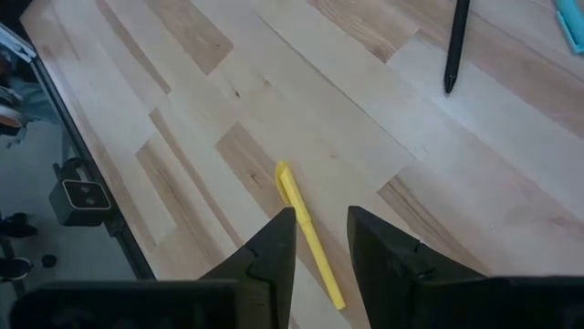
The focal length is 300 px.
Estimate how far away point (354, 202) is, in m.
0.258
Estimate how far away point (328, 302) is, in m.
0.250
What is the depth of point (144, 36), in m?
0.396
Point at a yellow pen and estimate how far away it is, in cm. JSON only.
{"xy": [310, 228], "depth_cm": 26.2}
